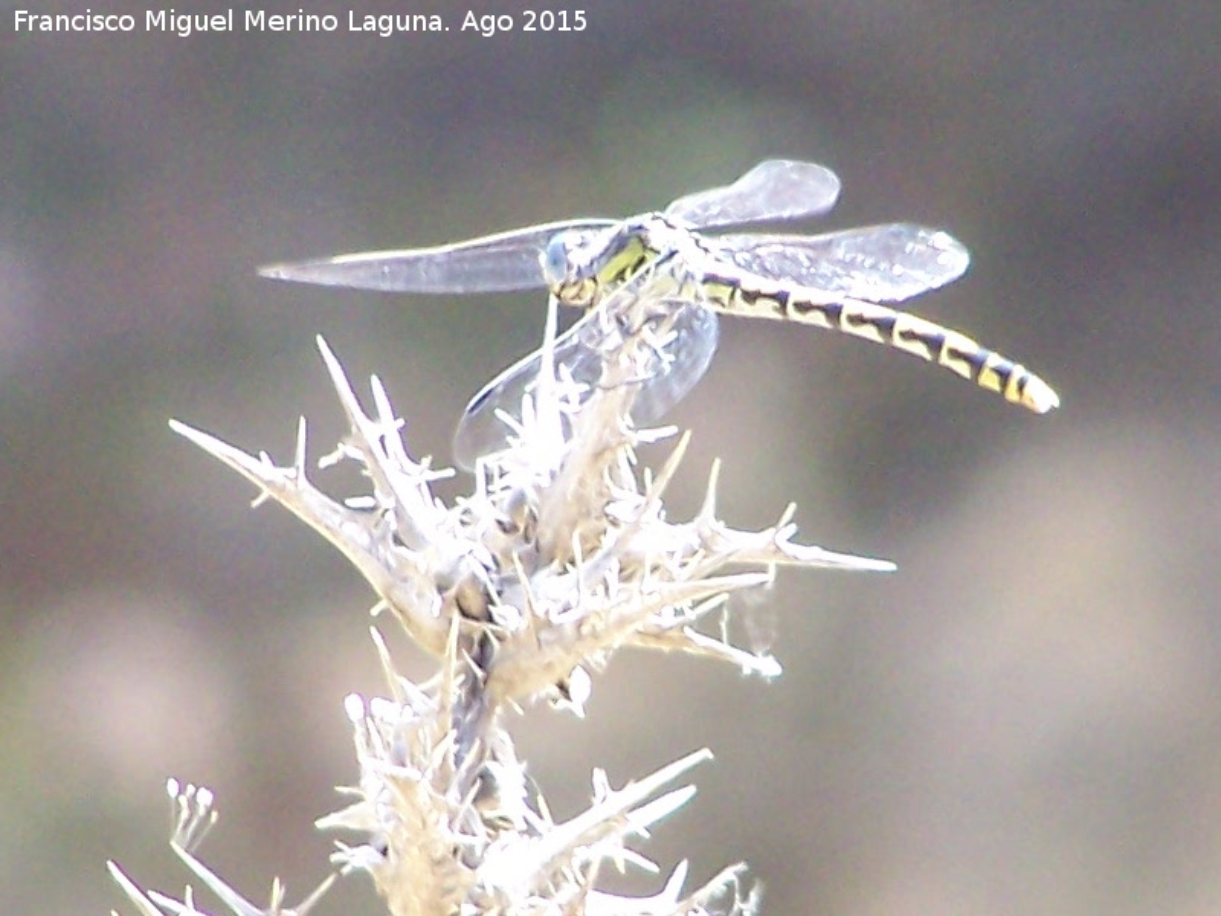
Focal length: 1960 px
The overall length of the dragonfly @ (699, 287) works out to 7 cm.
